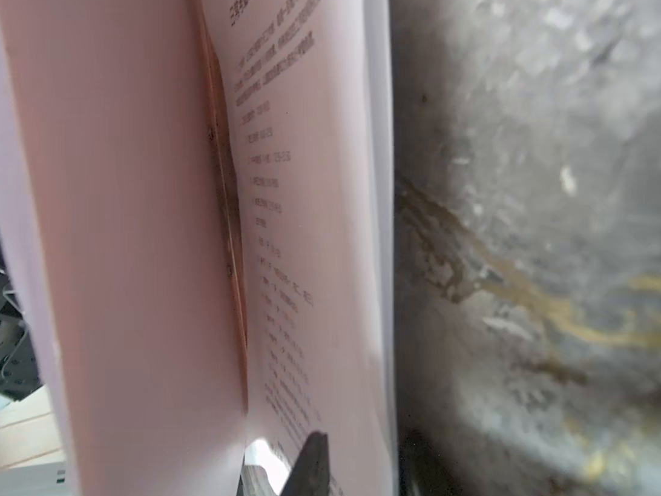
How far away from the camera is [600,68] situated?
1.68 inches

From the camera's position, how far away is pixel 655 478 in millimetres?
45

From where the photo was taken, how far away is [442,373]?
83mm

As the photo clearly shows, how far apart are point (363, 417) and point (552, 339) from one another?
5.1 cm

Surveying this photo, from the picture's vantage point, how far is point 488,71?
5.7 centimetres

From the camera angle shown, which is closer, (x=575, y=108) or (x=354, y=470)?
(x=575, y=108)

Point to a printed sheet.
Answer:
(298, 180)

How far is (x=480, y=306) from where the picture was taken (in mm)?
68

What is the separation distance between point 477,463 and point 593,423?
0.030 m

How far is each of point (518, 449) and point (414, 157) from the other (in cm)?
5.1

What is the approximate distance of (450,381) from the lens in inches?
3.15

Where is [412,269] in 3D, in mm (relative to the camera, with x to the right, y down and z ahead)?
(18, 4, 86)

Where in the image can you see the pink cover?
(97,116)

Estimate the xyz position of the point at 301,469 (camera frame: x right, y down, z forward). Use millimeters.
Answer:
(-5, 40, 83)

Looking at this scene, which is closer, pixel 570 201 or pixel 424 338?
pixel 570 201

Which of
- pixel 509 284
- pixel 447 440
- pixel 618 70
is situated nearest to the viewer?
pixel 618 70

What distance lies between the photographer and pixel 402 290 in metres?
0.092

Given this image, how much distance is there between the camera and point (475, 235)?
2.61 inches

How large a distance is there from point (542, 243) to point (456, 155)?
21 millimetres
